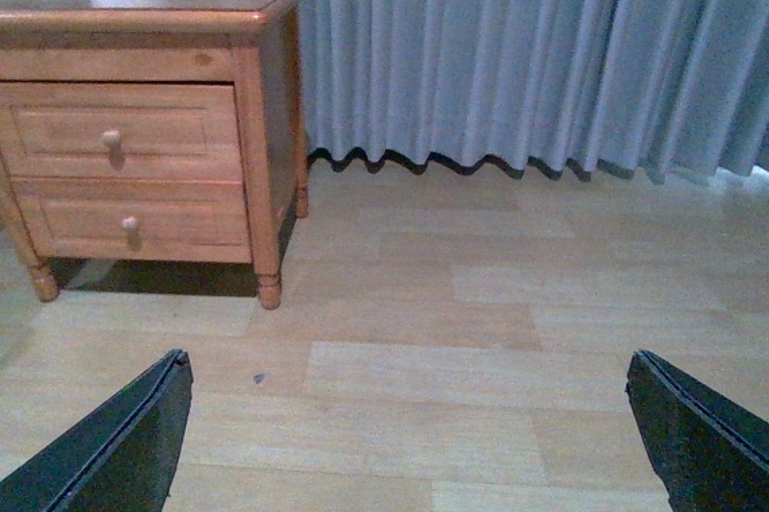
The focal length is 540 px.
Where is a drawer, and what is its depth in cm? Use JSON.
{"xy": [55, 128], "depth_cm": 77.7}
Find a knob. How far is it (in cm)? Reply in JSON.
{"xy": [112, 139], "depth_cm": 78.1}
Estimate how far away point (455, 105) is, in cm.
127.5
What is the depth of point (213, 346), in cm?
89.4
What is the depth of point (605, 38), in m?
1.178
